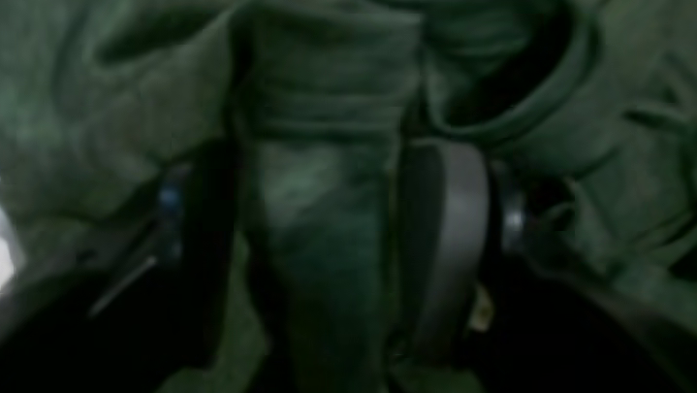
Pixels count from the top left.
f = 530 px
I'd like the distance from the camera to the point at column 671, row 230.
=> 241 mm.
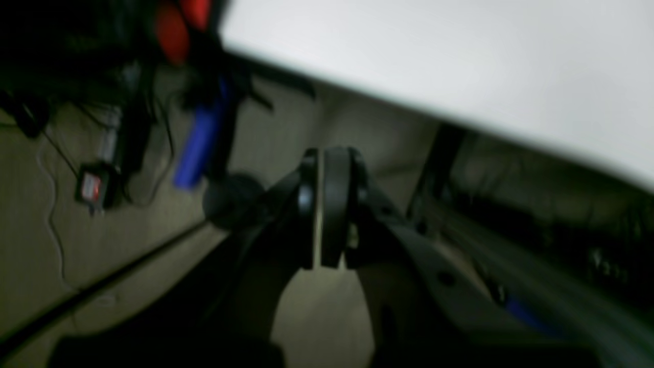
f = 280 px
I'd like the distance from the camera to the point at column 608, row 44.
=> 148 mm.
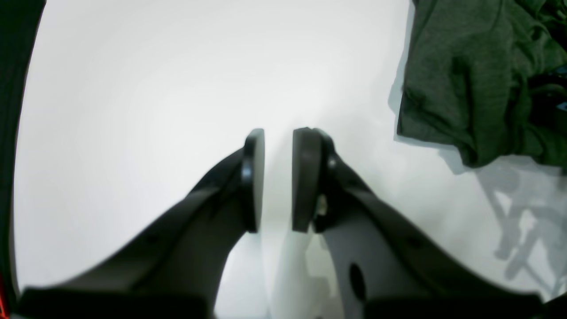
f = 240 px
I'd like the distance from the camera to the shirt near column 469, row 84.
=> 178 mm.
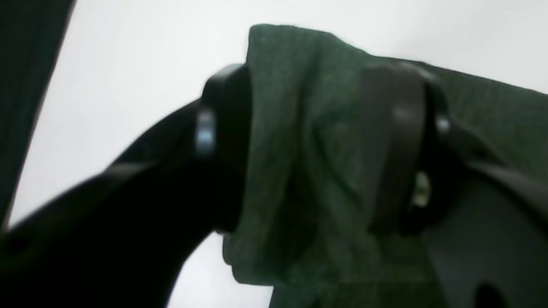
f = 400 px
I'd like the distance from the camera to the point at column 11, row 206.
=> 189 mm.
